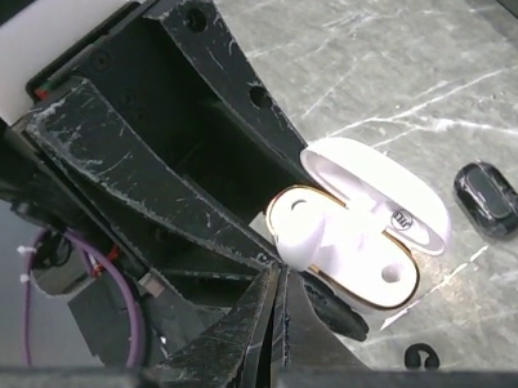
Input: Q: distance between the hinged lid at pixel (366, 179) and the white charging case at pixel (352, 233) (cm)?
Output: Approx. 2 cm.
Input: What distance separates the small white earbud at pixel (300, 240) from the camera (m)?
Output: Approx. 0.15 m.
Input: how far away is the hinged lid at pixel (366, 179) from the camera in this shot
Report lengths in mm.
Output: Approx. 151 mm.
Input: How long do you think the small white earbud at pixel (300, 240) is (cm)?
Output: Approx. 2 cm.
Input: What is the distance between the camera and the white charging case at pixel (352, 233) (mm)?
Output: Approx. 159 mm.
